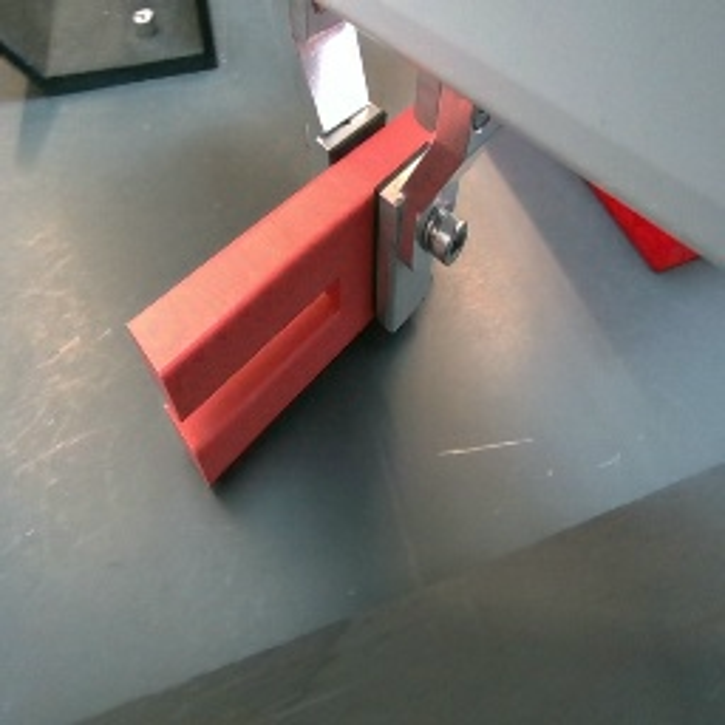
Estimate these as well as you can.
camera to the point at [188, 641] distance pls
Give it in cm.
That's 10.6 cm.
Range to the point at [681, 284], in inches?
I'd estimate 6.5 in.
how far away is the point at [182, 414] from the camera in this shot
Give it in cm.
Depth: 10.8 cm.
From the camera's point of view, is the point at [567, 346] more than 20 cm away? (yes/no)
No.
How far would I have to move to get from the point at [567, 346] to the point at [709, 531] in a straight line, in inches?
Looks like 2.4 in.
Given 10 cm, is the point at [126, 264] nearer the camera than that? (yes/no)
No.
